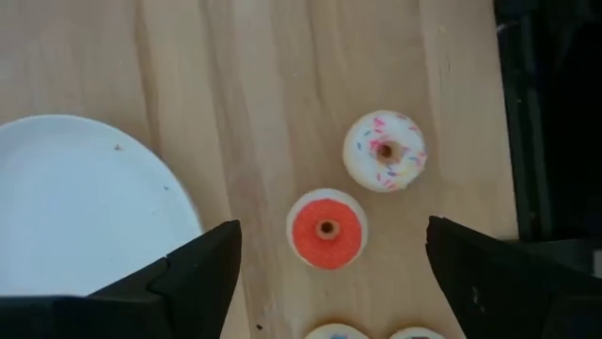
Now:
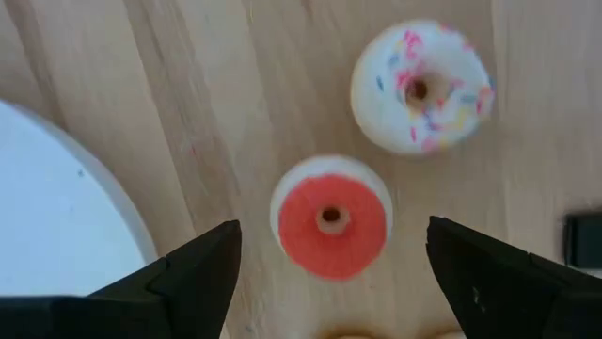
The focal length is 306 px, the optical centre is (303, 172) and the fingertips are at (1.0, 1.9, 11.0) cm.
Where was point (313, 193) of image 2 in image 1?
[316, 210]
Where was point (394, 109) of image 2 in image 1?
[367, 161]
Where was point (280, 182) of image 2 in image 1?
[295, 204]
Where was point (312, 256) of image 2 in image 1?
[313, 253]
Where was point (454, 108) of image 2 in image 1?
[405, 164]
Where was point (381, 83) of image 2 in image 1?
[360, 146]
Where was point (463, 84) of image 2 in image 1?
[410, 149]
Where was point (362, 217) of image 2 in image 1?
[347, 228]
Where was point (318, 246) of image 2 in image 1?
[317, 247]
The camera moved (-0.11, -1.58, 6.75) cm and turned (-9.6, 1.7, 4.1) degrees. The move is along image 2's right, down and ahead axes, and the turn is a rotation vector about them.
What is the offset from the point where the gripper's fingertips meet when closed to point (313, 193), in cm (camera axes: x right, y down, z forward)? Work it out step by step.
In image 1: (316, 210)
Lens distortion: small
Corrected for the turn = (316, 210) rotated by (9.6, -1.7, -4.1) degrees = (308, 158)
Shift in y = 158 - 193 = -35 px
Pixels from centre = 158 - 172 = -14 px
Depth = (focal length * move down - pixels from centre * move ahead) / shift = (306 * (-1.58) - (-14) * 6.75) / (-35) = (-483.48 - (-94.5)) / (-35) = -388.98 / (-35) = 11.1 cm
Right of the camera = (x - centre x) * depth / focal length = (313 - 303) * 11.1 / 306 = 0.4 cm
Down from the camera = (y - centre y) * depth / focal length = (193 - 172) * 11.1 / 306 = 0.8 cm
Offset = (right, down, depth) - fingertips = (0.4, 0.8, 11.1) - (1.0, 1.9, 11.0) = (-0.6, -1.1, 0.1) cm
Between the fingers? maybe
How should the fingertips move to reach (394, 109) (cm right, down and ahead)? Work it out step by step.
In image 1: (367, 161)
Lens distortion: small
Corrected for the turn = (367, 161) rotated by (9.6, -1.7, -4.1) degrees = (356, 105)
Shift in x = 356 - 394 = -38 px
Pixels from centre = 356 - 303 = 53 px
Depth = (focal length * move right - pixels from centre * move ahead) / shift = (306 * (-0.11) - 53 * 6.75) / (-38) = (-33.66 - 357.75) / (-38) = -391.41 / (-38) = 10.3 cm
Right of the camera = (x - centre x) * depth / focal length = (394 - 303) * 10.3 / 306 = 3.1 cm
Down from the camera = (y - centre y) * depth / focal length = (109 - 172) * 10.3 / 306 = -2.1 cm
Offset = (right, down, depth) - fingertips = (3.1, -2.1, 10.3) - (1.0, 1.9, 11.0) = (2.1, -4.0, -0.7) cm
Between the fingers? no
